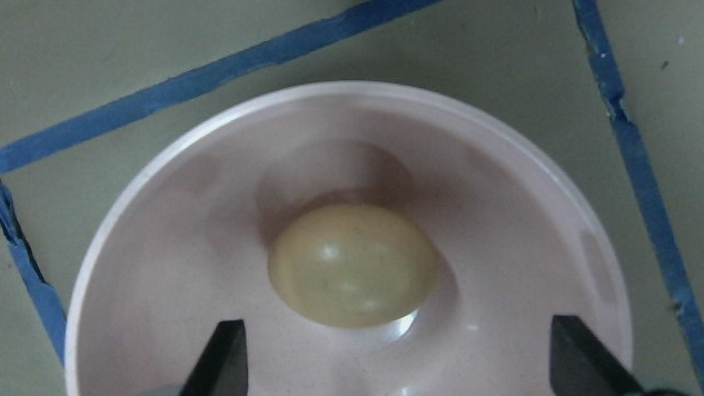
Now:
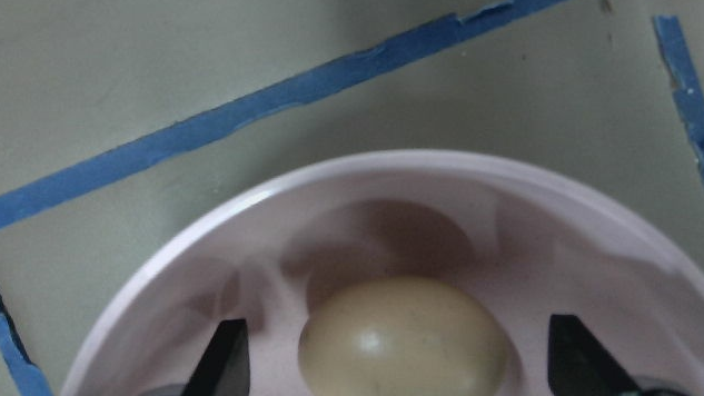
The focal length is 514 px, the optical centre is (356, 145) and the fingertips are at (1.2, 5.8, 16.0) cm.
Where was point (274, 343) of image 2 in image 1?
[249, 260]
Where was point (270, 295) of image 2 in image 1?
[247, 220]
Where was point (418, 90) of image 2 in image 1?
[374, 53]
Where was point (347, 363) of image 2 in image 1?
[304, 267]
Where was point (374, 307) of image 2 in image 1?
[326, 223]
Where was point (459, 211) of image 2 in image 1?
[403, 149]
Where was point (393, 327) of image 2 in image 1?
[341, 238]
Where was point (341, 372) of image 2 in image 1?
[299, 274]
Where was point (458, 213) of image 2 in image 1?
[402, 150]
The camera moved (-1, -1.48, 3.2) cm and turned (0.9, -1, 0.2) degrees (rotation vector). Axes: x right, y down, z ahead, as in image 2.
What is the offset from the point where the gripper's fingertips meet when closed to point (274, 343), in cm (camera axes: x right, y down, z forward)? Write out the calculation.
Match in image 1: (249, 260)
Lens distortion: small
With the camera's turn undone = (249, 260) rotated by (-0.9, 1, -0.2) degrees = (258, 268)
Parallax in y = 268 − 343 = -75 px
Pixels from centre = 268 − 145 = 123 px
Depth = (focal length × move down − pixels from centre × move ahead) ÷ parallax = (514 × (-1.48) − 123 × 3.2) ÷ (-75) = (-760.72 − 393.6) ÷ (-75) = -1154.32 ÷ (-75) = 15.4 cm
Right of the camera = (x − centre x) × depth ÷ focal length = (274 − 356) × 15.4 ÷ 514 = -2.5 cm
Down from the camera = (y − centre y) × depth ÷ focal length = (343 − 145) × 15.4 ÷ 514 = 5.9 cm
From the fingertips = (right, down, depth) − fingertips = (-2.5, 5.9, 15.4) − (1.2, 5.8, 16.0) = (-3.7, 0.1, -0.6) cm
Would the fingertips close on that exact spot? maybe
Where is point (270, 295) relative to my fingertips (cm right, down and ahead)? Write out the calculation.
Match in image 1: (247, 220)
Lens distortion: small
With the camera's turn undone = (247, 220) rotated by (-0.9, 1, -0.2) degrees = (256, 228)
Parallax in y = 228 − 295 = -67 px
Pixels from centre = 228 − 145 = 83 px
Depth = (focal length × move down − pixels from centre × move ahead) ÷ parallax = (514 × (-1.48) − 83 × 3.2) ÷ (-67) = (-760.72 − 265.6) ÷ (-67) = -1026.32 ÷ (-67) = 15.3 cm
Right of the camera = (x − centre x) × depth ÷ focal length = (270 − 356) × 15.3 ÷ 514 = -2.6 cm
Down from the camera = (y − centre y) × depth ÷ focal length = (295 − 145) × 15.3 ÷ 514 = 4.5 cm
From the fingertips = (right, down, depth) − fingertips = (-2.6, 4.5, 15.3) − (1.2, 5.8, 16.0) = (-3.8, -1.3, -0.7) cm
Would the fingertips close on that exact spot? maybe
